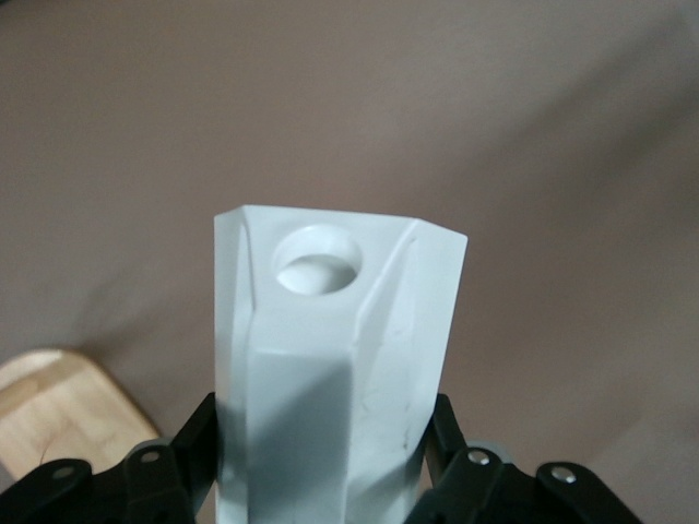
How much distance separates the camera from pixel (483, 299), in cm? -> 54.6 centimetres
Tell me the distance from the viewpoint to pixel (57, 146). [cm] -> 44.8 centimetres
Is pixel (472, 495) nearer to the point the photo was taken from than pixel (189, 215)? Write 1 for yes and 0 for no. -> 1
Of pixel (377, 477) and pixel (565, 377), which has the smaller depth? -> pixel (377, 477)
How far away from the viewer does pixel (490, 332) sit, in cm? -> 55.1 centimetres
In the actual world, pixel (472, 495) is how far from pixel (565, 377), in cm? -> 56.0 centimetres
